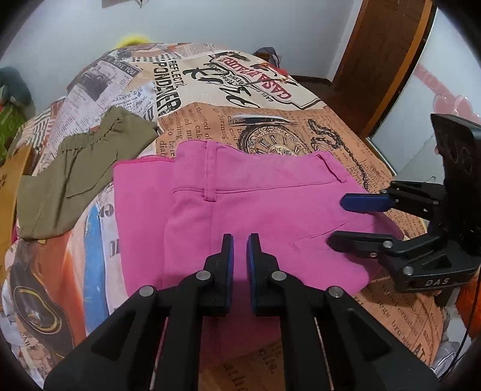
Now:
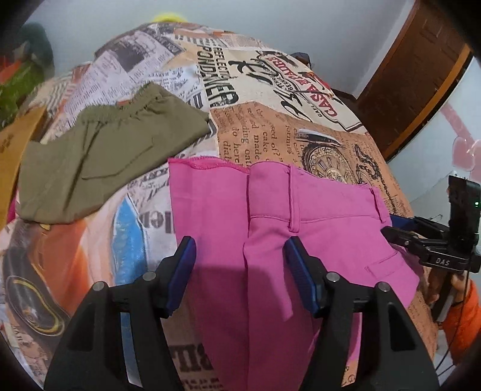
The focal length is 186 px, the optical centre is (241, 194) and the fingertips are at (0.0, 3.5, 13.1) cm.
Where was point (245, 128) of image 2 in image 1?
[179, 126]
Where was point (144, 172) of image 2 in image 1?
[111, 182]
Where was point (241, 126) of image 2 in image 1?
[176, 125]
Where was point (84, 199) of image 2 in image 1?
[69, 214]
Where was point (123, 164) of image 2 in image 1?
[96, 179]
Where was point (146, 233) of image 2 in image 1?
[102, 221]
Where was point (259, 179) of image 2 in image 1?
[178, 159]
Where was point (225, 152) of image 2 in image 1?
[162, 149]
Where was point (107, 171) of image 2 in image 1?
[85, 187]
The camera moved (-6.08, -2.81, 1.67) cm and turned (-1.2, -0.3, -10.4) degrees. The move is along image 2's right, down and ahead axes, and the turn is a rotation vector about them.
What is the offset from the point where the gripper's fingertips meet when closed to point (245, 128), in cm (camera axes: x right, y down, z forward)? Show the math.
Match in image 1: (179, 126)
Lens distortion: too large to triangulate
Depth: about 18.4 cm
Right of the camera: about 0.4 cm
Down from the camera: about -6.8 cm
From the fingertips = (right, down, depth) - fingertips = (0.4, -6.8, 18.4) - (0.0, 3.5, 13.1) = (0.4, -10.3, 5.3) cm
Between the fingers? no
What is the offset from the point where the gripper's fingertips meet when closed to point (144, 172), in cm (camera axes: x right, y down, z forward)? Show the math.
Match in image 1: (111, 182)
Lens distortion: too large to triangulate
Depth: about 19.6 cm
Right of the camera: about -11.4 cm
Down from the camera: about -2.5 cm
From the fingertips = (right, down, depth) - fingertips = (-11.4, -2.5, 19.6) - (0.0, 3.5, 13.1) = (-11.4, -6.0, 6.5) cm
Between the fingers? no
